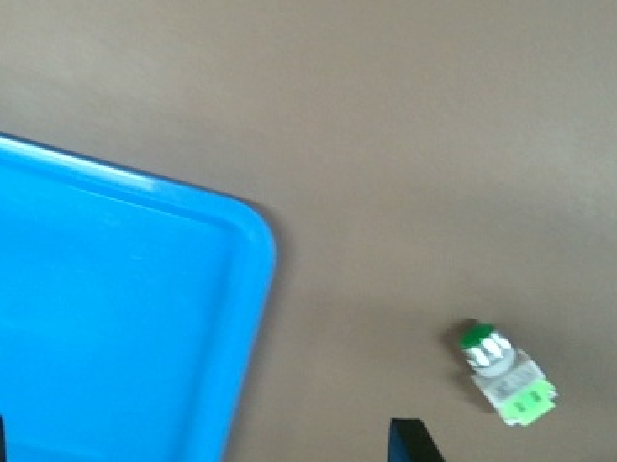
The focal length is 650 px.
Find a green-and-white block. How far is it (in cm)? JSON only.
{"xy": [505, 375], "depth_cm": 41.0}
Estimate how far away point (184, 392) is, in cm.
45.8
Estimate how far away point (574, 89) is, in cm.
41.6
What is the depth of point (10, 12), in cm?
43.9
